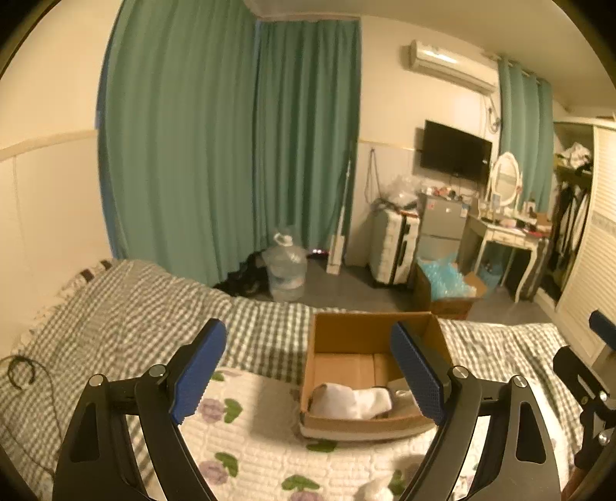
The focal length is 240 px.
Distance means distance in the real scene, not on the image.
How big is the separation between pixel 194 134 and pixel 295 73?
1.24 metres

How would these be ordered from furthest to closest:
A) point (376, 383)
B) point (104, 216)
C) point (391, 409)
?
point (104, 216), point (376, 383), point (391, 409)

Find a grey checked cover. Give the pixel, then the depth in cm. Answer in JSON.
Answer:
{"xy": [127, 308], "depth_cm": 47.3}

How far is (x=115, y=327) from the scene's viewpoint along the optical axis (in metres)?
0.42

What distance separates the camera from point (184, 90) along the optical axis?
2.952ft

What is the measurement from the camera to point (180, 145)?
101.9 centimetres

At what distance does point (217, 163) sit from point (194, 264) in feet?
2.23

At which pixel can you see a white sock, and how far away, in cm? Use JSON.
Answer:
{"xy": [352, 403], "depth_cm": 29.8}

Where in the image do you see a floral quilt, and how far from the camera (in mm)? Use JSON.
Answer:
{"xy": [262, 443], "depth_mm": 274}

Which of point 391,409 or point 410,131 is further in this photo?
point 410,131

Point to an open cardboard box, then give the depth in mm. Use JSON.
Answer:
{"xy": [370, 332], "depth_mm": 400}

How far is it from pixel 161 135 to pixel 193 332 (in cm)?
95.1

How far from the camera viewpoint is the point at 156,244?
0.99m

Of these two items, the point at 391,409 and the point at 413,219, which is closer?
the point at 391,409

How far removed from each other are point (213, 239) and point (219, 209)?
21.3 centimetres

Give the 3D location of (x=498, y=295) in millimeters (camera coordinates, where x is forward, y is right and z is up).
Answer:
(1784, 1938, -360)

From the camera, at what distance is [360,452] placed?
0.26m

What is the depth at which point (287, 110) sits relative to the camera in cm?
182.4

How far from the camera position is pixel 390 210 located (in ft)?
5.58

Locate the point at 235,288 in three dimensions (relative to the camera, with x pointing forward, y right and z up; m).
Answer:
(1.769, -0.545, -0.229)

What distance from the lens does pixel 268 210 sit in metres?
2.22
